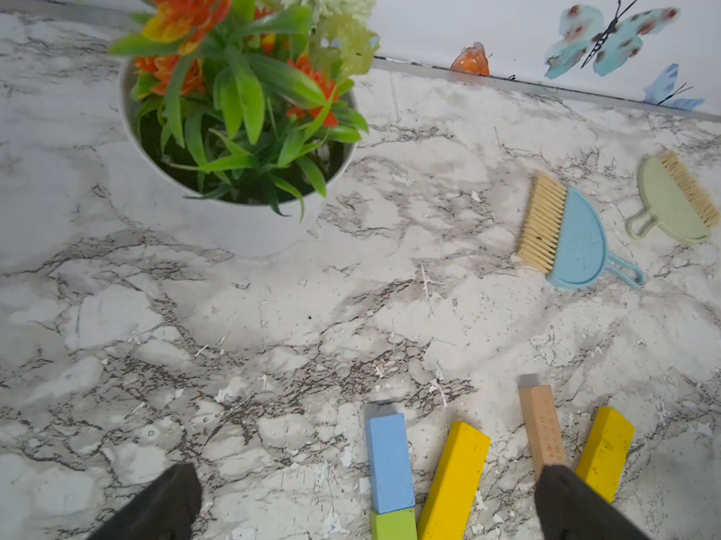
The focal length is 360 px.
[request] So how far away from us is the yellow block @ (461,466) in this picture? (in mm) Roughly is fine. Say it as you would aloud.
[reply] two hundred seventy-six millimetres
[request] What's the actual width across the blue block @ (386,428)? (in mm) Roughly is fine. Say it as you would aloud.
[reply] thirty millimetres
